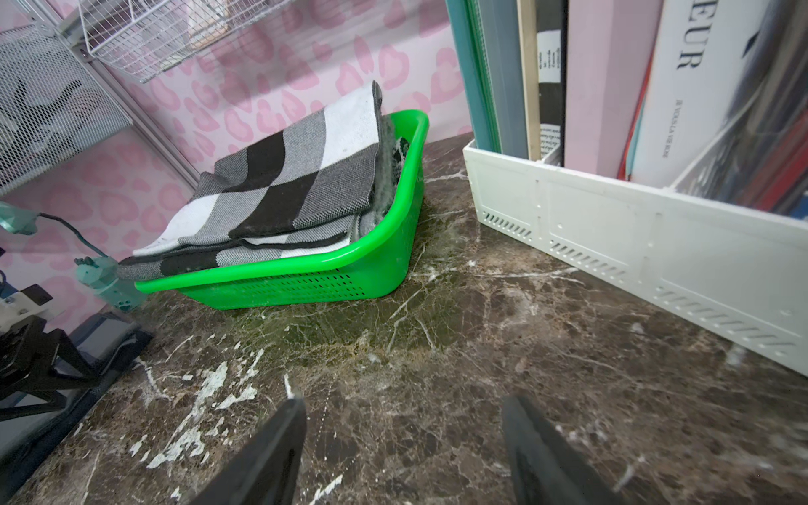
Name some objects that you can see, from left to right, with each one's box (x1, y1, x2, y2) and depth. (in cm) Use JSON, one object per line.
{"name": "teal desk lamp", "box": [0, 202, 146, 312], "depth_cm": 48.9}
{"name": "checkered cloth", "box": [118, 117, 409, 281], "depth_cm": 25.4}
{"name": "checkered cloth", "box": [133, 82, 381, 257], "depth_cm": 33.0}
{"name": "green plastic basket", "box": [136, 110, 429, 309], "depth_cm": 26.2}
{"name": "teal book", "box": [447, 0, 499, 152], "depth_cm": 23.2}
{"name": "white plastic file organizer", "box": [464, 142, 808, 375], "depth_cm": 16.1}
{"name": "pink book", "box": [564, 0, 662, 178], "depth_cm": 15.4}
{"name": "white book", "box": [631, 0, 770, 188], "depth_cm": 16.0}

